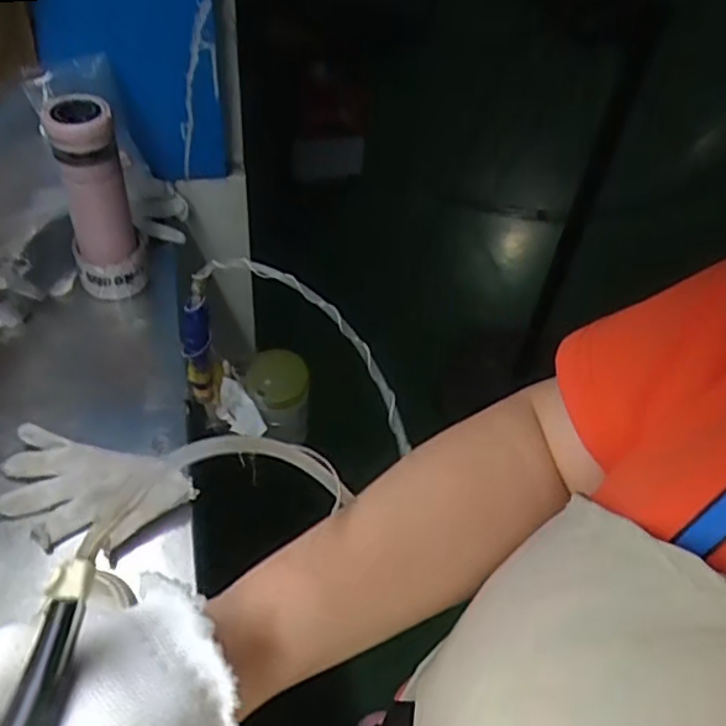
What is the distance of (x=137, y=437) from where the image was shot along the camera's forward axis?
0.74 m

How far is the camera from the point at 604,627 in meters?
0.21

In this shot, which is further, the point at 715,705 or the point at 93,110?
the point at 93,110

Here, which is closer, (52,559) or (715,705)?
(715,705)

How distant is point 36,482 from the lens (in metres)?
0.67

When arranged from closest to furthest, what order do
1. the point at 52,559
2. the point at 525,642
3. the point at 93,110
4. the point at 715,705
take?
the point at 715,705, the point at 525,642, the point at 52,559, the point at 93,110

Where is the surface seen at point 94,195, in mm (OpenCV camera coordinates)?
(-289, -180, 743)

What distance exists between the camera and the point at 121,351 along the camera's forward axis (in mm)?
837

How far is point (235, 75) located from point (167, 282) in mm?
298

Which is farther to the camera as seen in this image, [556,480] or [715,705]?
[556,480]

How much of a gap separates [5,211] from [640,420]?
825 millimetres

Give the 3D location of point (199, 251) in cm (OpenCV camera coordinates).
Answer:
(-26.0, -17.8, 109.7)

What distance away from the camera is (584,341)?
0.30 meters

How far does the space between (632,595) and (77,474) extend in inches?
23.52

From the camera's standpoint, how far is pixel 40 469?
68.4 cm

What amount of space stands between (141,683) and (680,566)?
0.529ft

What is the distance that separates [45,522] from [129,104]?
0.56 metres

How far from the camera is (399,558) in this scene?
0.29 metres

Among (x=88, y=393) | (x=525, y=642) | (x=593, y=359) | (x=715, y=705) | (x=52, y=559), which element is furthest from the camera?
(x=88, y=393)

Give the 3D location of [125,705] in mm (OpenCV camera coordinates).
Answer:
(-69, 100, 201)

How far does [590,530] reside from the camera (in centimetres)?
22.9

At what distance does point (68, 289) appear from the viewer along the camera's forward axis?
0.85 meters

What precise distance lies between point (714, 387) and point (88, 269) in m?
0.75
